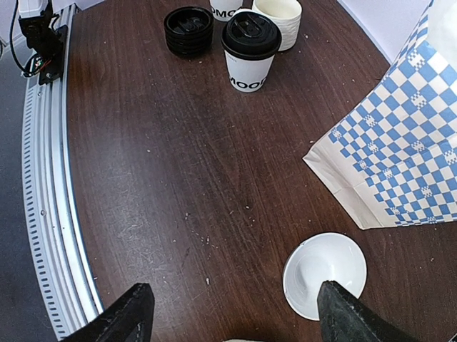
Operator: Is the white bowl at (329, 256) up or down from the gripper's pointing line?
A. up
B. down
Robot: B. down
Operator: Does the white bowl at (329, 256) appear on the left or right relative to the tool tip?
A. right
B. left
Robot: A. right
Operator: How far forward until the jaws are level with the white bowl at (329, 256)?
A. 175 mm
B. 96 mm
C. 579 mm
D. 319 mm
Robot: A. 175 mm
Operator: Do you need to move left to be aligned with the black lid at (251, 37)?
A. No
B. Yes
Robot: A. No
